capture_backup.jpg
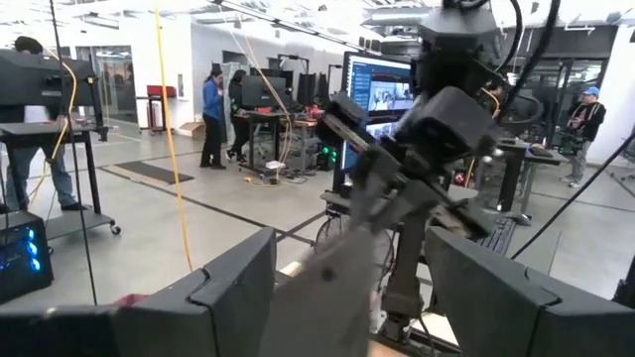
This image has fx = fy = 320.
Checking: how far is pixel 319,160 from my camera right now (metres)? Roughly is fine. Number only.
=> 5.1
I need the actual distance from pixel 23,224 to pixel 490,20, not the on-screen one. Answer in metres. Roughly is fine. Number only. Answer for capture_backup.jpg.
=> 2.6
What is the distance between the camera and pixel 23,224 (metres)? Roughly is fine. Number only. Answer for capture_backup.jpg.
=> 1.9
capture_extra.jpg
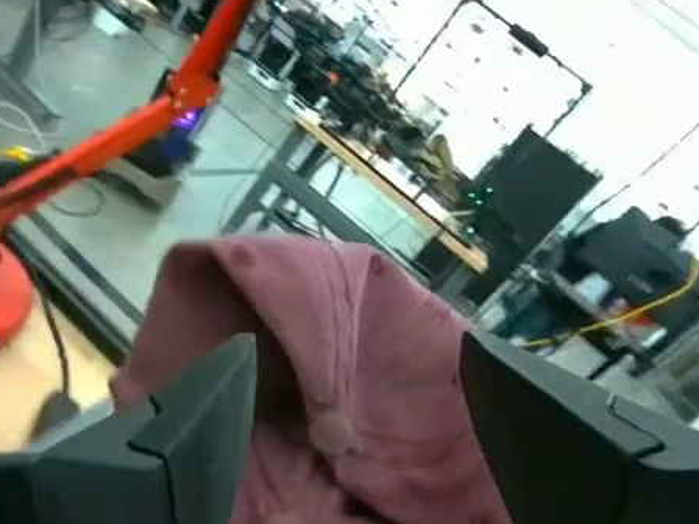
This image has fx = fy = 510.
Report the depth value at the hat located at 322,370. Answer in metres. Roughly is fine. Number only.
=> 0.2
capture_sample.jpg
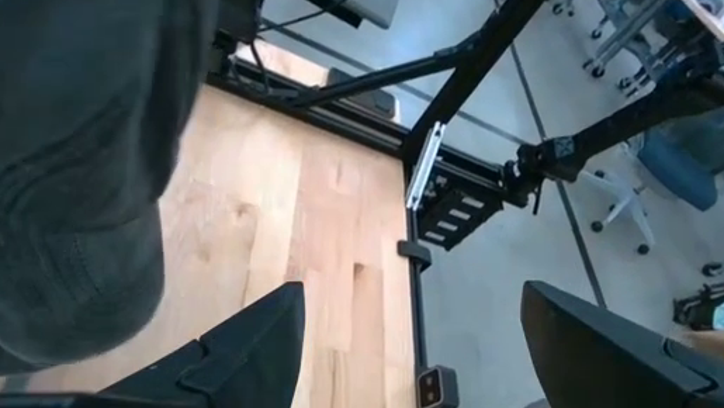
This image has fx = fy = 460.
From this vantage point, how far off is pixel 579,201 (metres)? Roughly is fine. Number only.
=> 2.9
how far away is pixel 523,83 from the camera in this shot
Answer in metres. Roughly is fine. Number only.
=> 3.6
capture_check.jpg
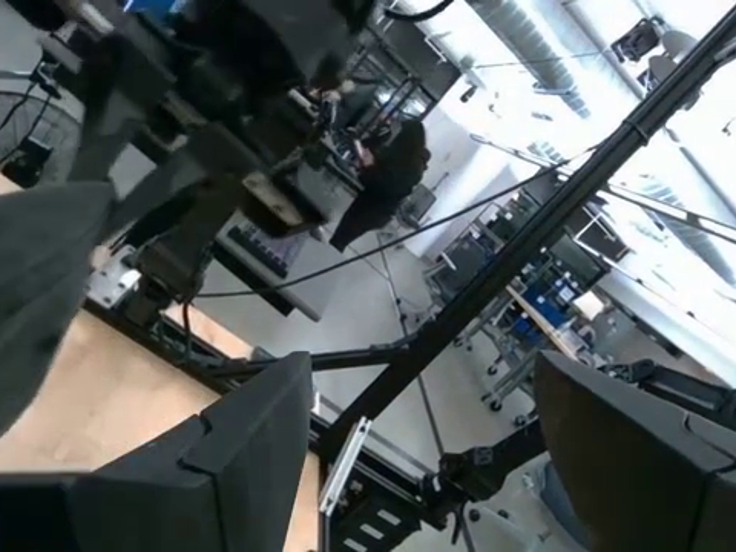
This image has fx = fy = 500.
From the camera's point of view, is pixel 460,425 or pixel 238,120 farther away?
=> pixel 460,425
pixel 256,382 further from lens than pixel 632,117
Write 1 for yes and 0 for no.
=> 0
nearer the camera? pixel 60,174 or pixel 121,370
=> pixel 121,370
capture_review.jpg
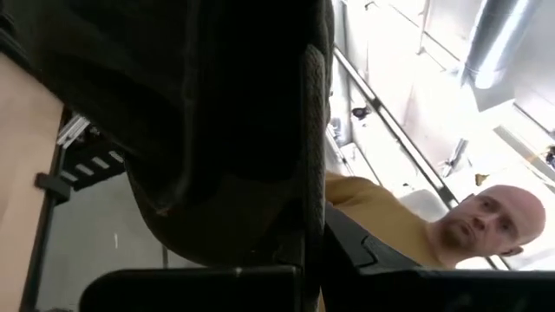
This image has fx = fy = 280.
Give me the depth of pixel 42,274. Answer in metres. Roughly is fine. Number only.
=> 0.4
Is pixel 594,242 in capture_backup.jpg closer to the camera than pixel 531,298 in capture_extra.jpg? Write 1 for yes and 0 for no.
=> 0
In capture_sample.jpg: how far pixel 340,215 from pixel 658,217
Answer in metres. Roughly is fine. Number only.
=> 3.4
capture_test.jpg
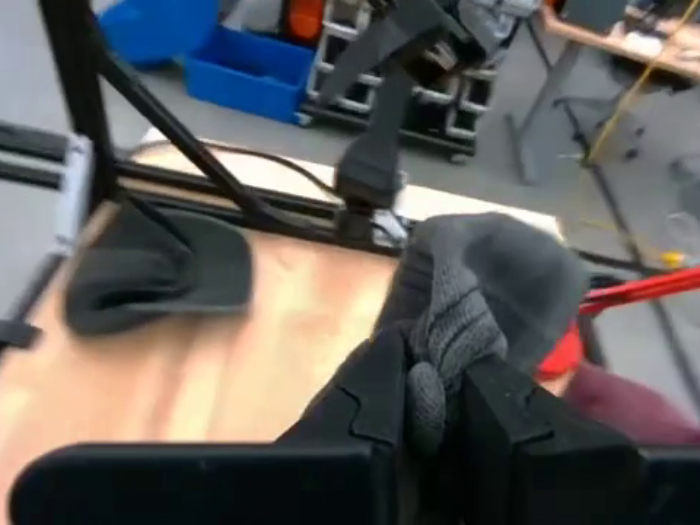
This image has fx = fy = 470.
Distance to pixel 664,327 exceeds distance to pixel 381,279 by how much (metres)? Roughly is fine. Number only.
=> 1.2
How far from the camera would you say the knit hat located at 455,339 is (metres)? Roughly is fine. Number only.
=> 0.1
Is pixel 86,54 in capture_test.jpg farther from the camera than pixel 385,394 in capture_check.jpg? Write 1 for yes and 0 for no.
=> 0
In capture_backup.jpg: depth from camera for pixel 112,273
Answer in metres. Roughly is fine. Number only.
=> 2.2
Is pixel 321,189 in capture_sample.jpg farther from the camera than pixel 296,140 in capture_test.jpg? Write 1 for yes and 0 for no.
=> 0
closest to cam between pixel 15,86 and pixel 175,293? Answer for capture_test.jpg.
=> pixel 175,293
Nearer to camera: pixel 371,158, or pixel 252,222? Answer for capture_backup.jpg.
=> pixel 371,158
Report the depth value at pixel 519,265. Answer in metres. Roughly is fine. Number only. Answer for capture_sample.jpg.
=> 2.3
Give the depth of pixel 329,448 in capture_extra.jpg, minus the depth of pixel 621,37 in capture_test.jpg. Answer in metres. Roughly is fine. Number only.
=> -1.9
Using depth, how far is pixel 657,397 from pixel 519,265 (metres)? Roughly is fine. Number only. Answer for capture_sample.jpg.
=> 2.4
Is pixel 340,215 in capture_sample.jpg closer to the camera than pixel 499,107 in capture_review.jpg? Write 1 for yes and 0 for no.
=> 1
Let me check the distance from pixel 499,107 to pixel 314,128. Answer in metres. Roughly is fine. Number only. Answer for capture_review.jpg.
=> 2.8
